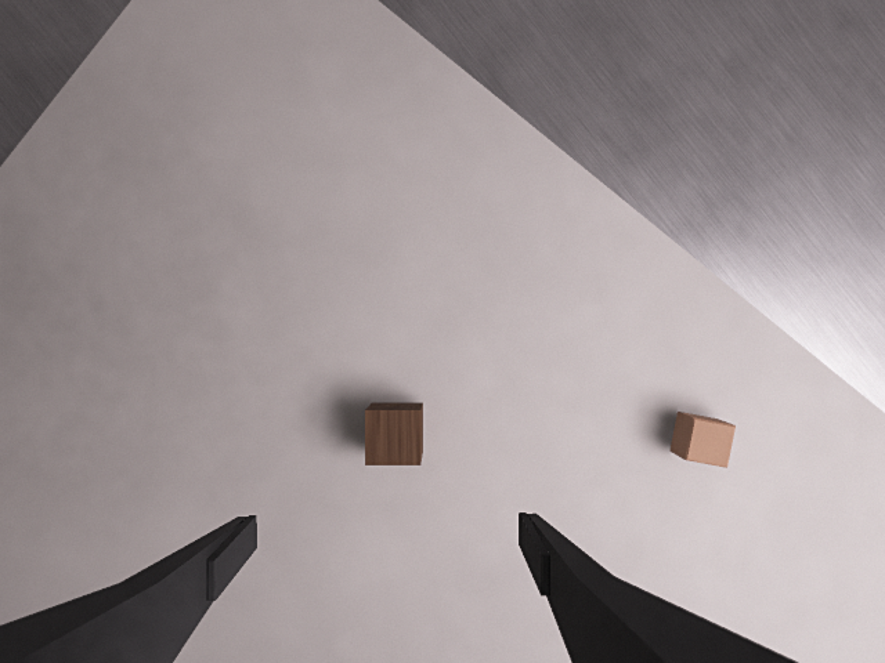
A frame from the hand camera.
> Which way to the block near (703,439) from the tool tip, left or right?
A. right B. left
A.
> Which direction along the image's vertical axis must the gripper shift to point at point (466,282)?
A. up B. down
A.
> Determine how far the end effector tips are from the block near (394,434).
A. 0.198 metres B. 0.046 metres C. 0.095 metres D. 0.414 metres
C.
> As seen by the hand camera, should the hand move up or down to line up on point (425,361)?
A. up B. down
A.
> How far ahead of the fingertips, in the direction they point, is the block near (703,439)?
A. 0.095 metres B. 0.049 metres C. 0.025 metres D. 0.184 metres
A.
